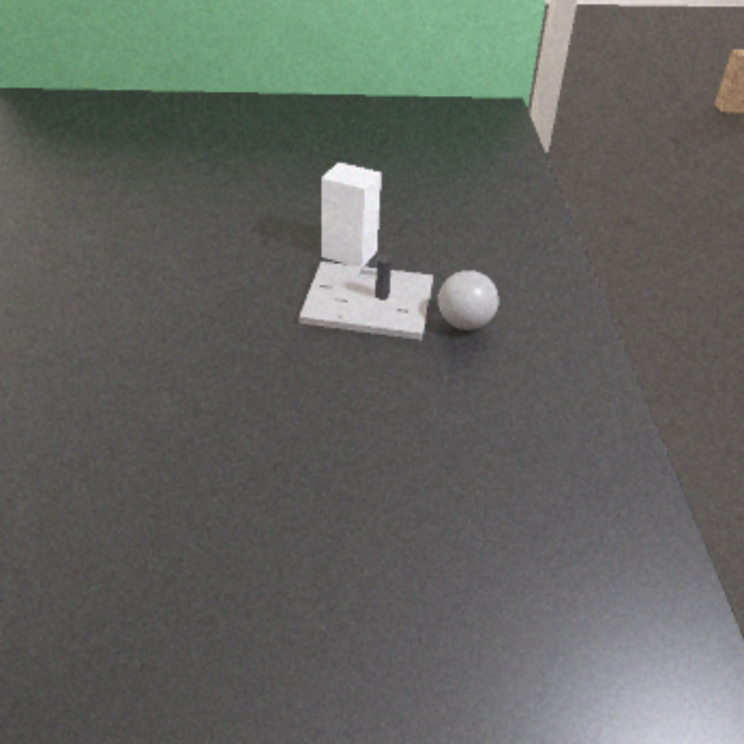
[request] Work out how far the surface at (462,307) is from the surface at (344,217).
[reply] 20 cm
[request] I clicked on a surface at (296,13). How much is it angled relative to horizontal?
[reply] 90°
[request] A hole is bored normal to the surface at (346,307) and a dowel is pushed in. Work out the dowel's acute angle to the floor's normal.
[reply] 1°
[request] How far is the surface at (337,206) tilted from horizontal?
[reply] 90°
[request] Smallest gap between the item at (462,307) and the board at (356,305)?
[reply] 2 cm
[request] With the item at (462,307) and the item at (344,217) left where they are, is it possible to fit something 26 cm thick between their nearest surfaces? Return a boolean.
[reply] False
